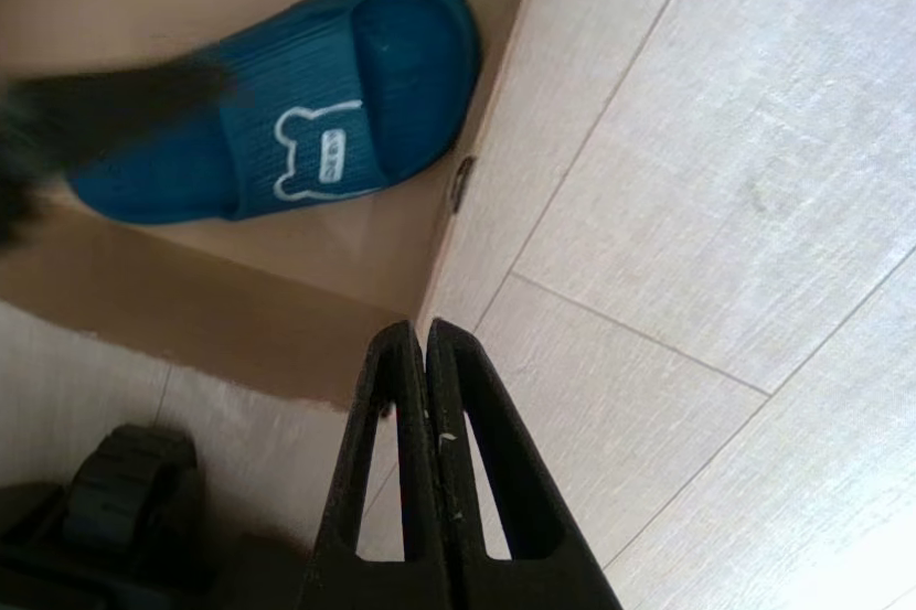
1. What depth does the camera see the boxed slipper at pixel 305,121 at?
15.1 inches
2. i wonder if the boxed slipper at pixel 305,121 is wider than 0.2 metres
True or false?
false
